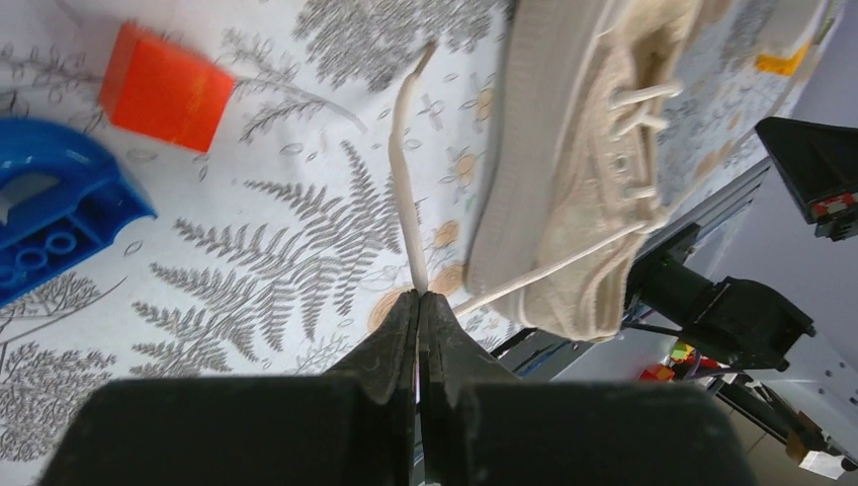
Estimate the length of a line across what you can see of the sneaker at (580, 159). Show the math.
Real span ≈ 8.1 cm
Endpoints: (501, 145), (655, 174)
Span in the image = √((655 - 501)² + (174 - 145)²) = 157 px
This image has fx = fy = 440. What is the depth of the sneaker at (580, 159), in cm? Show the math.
Distance from the camera = focal length × real span / span in the image = 440 × 8.1 / 157 = 22.7 cm
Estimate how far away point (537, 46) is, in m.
0.199
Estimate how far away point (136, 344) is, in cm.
17.5
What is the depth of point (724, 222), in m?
0.643
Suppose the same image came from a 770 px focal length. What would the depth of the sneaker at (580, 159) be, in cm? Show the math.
Distance from the camera = focal length × real span / span in the image = 770 × 8.1 / 157 = 39.7 cm
